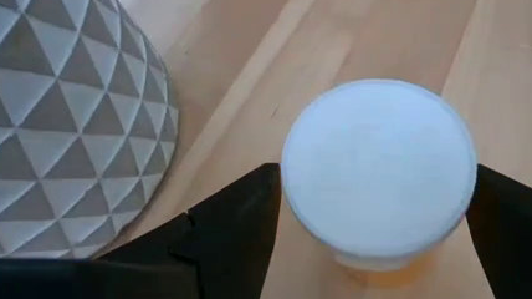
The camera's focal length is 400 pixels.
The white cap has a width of 4.5 centimetres.
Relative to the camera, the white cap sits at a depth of 9.6 centimetres.
